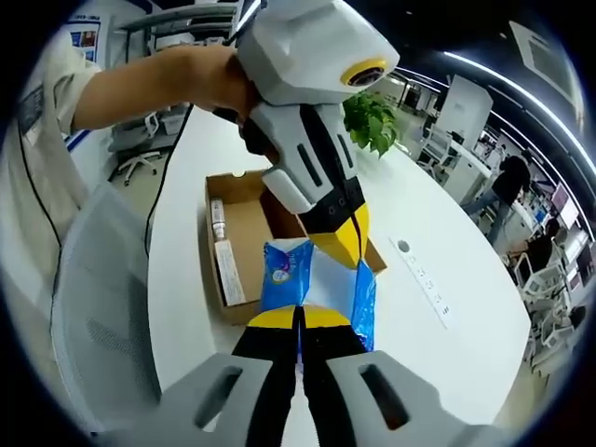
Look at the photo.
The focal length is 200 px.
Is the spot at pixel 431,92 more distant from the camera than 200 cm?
Yes.

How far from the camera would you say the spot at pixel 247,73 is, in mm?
78 mm.

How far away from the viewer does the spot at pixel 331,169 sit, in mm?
133 mm.

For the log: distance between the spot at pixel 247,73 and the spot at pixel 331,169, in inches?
3.3 in.

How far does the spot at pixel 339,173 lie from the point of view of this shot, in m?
0.130 m.

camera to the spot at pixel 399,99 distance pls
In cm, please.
446.3 cm.

